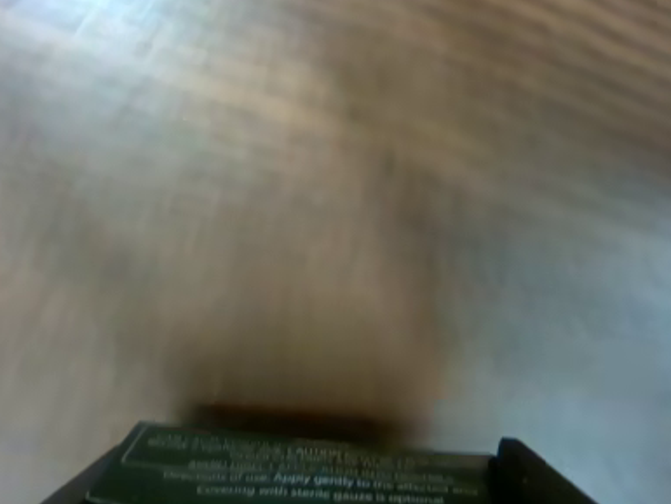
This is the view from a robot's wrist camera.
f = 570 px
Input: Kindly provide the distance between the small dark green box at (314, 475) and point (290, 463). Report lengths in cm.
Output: The distance from the small dark green box at (314, 475) to point (290, 463) is 0.4 centimeters.
